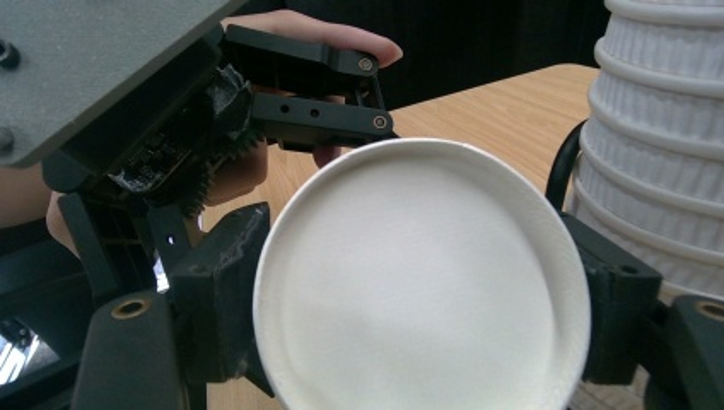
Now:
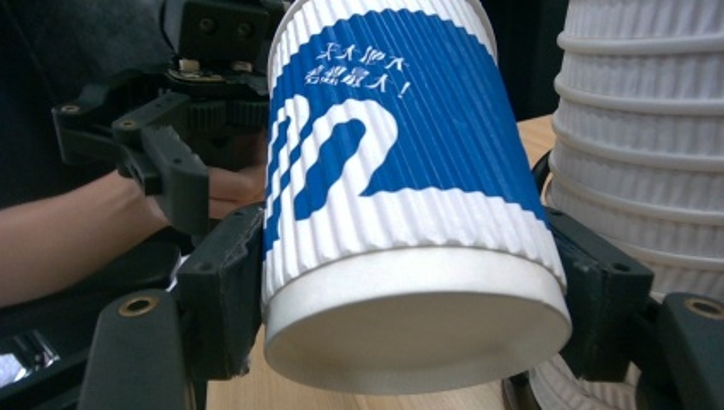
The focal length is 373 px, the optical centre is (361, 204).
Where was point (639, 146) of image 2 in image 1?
[711, 136]
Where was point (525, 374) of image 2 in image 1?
hidden
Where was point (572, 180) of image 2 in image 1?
[615, 169]
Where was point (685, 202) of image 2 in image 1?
out of view
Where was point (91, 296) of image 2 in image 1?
[70, 280]
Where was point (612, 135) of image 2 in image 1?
[675, 122]
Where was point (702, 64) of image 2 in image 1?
out of view
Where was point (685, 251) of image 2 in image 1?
out of view
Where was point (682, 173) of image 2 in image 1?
out of view
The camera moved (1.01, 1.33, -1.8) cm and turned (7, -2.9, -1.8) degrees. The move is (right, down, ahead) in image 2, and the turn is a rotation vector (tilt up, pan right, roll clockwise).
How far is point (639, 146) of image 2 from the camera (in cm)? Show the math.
In image 1: (711, 136)
Lens distortion: small
Without the rotation = (711, 136) rotated by (-7, 2.9, 1.8) degrees = (745, 192)
Shift in x = 745 - 639 = 106 px
Pixels from centre = 745 - 361 = 384 px
Depth = (focal length * move right - pixels from centre * move ahead) / shift = (373 * 1.01 - 384 * (-1.8)) / 106 = (376.73 - (-691.2)) / 106 = 1067.93 / 106 = 10.1 cm
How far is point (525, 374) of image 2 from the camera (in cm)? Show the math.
In image 1: hidden, so can't triangulate
Depth by eye ~ 19.1 cm
